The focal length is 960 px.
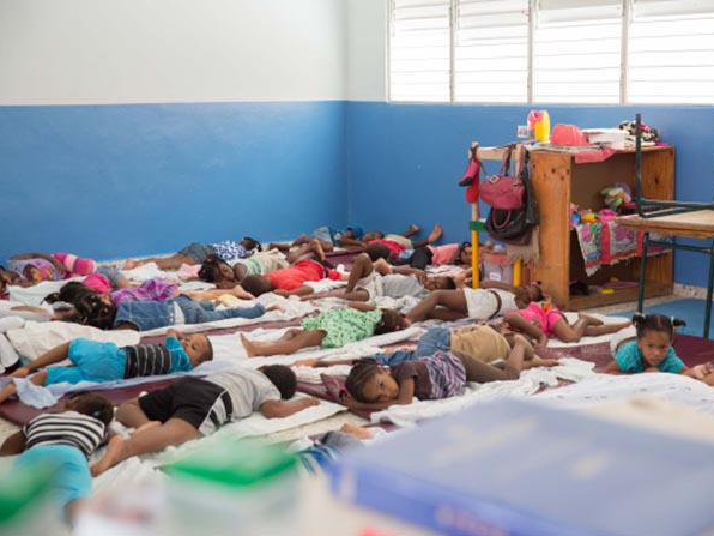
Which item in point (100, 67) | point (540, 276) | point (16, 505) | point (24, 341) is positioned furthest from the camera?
point (100, 67)

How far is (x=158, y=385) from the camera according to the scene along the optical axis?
4.84m

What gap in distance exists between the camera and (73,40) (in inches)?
315

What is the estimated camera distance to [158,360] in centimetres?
486

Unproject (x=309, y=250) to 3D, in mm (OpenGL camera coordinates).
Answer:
(-398, 151, -8105)

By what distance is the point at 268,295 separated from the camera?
22.2 feet

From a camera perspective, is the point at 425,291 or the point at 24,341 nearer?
the point at 24,341

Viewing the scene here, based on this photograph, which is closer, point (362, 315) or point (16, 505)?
point (16, 505)

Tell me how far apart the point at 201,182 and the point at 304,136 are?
1.25 metres

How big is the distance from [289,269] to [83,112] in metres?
2.33

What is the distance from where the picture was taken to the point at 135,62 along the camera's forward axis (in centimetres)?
840

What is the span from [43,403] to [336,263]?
432 centimetres

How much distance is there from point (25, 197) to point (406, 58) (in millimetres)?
3761

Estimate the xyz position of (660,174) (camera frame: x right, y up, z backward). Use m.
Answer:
(2.25, 0.69, -7.11)

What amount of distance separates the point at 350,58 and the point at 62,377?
19.3 ft

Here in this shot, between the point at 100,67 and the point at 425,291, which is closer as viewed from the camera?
the point at 425,291

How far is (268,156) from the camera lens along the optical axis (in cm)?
940

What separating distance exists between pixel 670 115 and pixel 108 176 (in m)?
4.64

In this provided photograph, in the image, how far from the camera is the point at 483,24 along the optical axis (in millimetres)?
8397

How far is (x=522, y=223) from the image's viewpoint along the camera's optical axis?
6502 mm

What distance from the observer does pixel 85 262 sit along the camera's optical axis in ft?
25.2

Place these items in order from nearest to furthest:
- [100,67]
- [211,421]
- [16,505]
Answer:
[16,505], [211,421], [100,67]

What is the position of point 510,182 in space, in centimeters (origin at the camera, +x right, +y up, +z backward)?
(105, 58, -654)
